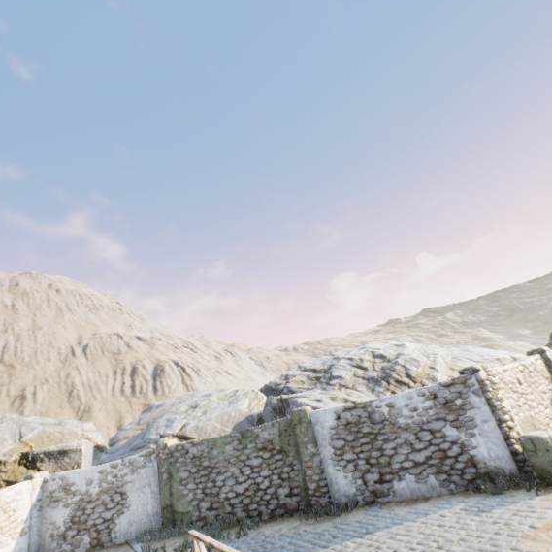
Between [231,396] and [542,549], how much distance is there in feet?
47.3

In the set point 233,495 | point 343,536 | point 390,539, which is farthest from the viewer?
point 233,495

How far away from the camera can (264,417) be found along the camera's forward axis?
14927 mm

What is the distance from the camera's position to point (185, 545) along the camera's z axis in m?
9.31

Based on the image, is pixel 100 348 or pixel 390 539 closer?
pixel 390 539

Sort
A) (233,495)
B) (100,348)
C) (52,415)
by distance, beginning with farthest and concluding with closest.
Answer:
(100,348)
(52,415)
(233,495)

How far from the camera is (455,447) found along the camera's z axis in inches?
374

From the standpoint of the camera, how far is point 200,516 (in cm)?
1146

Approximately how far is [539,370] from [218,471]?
1332 cm

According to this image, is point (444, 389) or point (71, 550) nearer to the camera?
point (444, 389)

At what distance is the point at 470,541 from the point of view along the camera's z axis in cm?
645

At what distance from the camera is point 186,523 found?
11561 mm

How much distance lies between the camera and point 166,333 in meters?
75.2

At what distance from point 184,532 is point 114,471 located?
3.97m

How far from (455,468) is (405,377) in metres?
7.99

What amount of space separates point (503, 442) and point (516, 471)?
75 cm

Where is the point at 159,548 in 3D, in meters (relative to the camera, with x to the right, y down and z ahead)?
(-4.00, 9.37, 10.28)

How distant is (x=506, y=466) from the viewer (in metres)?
8.97

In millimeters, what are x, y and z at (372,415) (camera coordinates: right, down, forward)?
(3241, 4779, 10537)

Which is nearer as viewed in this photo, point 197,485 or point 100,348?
point 197,485

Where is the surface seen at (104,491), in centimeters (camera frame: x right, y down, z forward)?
(-724, 911, 1261)

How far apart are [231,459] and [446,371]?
14.3m

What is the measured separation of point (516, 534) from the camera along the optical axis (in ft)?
20.9
